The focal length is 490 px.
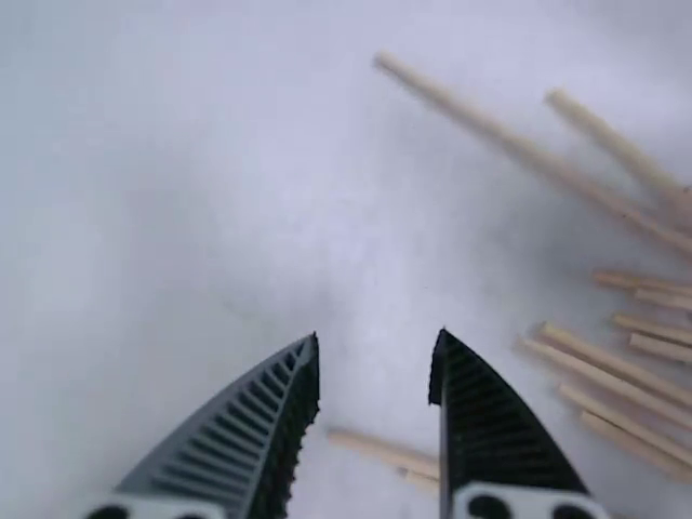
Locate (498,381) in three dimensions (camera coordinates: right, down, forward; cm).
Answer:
(3.5, 2.8, 10.6)

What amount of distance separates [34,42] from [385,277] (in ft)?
0.661

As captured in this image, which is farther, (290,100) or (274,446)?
(290,100)

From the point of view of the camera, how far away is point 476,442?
8.9cm

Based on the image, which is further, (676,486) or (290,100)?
(290,100)

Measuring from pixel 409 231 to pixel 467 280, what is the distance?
0.028 m

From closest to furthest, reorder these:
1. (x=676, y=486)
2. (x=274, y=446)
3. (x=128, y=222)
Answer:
(x=274, y=446)
(x=676, y=486)
(x=128, y=222)

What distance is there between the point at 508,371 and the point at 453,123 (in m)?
0.099

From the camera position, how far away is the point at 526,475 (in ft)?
0.264

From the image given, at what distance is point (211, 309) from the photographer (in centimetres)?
18.7

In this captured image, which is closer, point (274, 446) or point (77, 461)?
point (274, 446)

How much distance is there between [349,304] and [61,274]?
0.381ft

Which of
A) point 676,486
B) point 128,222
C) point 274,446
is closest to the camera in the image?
point 274,446

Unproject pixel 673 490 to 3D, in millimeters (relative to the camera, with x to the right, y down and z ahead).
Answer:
(110, 77, 158)

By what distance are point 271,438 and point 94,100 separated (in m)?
0.190

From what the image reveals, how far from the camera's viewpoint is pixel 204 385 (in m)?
0.180

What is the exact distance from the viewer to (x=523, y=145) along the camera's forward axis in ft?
0.639

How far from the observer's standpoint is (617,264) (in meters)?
0.178

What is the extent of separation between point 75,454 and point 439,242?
0.504 ft

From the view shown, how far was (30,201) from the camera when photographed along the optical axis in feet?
0.680

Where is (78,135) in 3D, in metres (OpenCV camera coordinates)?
(-0.111, -0.051, 0.214)

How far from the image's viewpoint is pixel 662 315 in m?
0.172

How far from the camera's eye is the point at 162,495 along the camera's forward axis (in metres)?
0.077
